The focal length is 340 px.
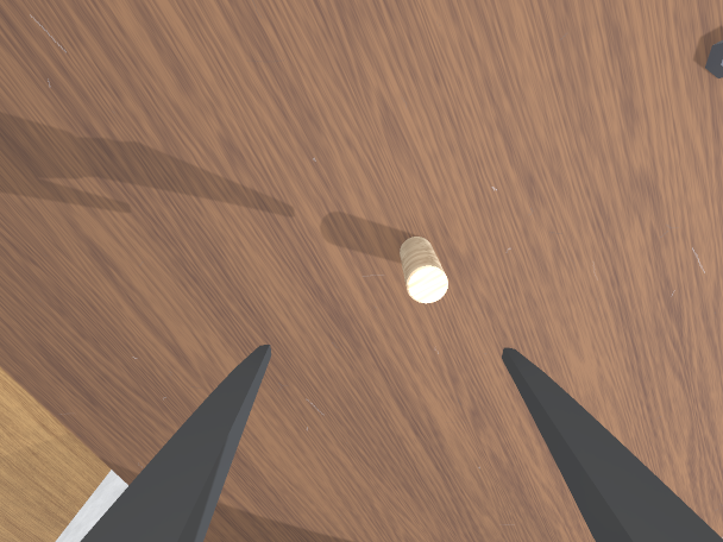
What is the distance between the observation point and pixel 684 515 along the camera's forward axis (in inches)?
3.11

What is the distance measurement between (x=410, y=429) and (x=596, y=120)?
28.0cm

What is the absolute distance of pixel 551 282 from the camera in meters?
0.25

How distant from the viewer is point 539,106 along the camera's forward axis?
0.21 meters

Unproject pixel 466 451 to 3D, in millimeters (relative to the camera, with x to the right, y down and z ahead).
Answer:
(99, 170, 319)

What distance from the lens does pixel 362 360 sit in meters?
0.28

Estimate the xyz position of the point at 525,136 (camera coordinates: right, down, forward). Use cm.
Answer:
(10.4, -8.6, 21.3)

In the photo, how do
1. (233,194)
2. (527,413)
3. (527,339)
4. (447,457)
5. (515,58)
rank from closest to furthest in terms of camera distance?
(515,58)
(233,194)
(527,339)
(527,413)
(447,457)

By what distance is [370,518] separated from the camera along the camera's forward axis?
14.26 inches

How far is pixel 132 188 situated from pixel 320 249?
13.6 centimetres

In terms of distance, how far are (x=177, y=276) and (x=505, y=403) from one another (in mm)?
292

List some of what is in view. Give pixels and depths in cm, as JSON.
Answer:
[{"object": "cylinder", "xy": [422, 271], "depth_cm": 18.8}, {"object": "nut", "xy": [722, 56], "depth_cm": 18.4}]

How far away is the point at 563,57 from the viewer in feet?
0.64

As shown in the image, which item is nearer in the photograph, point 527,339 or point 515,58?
point 515,58

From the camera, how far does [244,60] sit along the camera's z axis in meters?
0.20

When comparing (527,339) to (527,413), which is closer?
(527,339)

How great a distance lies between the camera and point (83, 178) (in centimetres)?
23.4

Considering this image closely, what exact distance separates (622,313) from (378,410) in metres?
0.21
